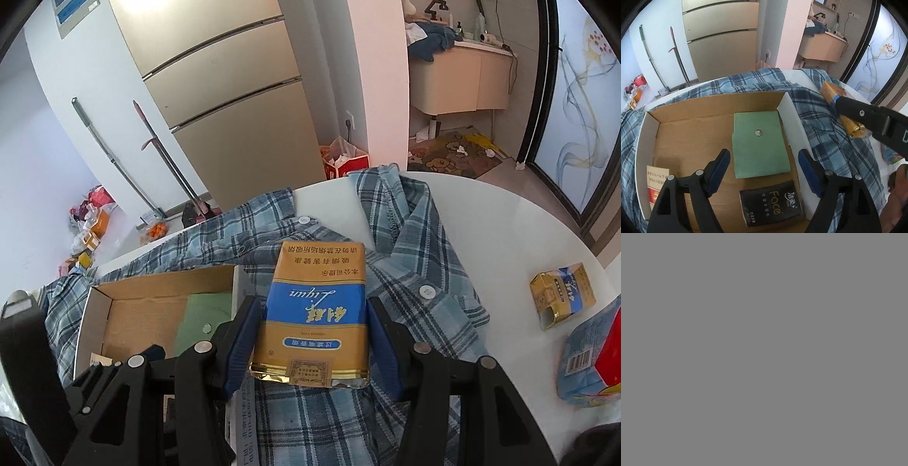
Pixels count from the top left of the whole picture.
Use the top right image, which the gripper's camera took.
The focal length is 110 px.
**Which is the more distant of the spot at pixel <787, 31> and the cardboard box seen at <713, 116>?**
the spot at pixel <787, 31>

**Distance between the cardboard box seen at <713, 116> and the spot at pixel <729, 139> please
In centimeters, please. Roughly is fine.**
5 centimeters

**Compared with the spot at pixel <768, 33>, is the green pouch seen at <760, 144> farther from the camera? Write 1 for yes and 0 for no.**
0

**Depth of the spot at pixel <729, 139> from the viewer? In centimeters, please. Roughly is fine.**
15 centimeters

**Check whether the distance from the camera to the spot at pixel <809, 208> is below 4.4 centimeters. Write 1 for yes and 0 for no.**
0

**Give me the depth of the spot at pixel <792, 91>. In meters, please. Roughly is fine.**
0.19 meters

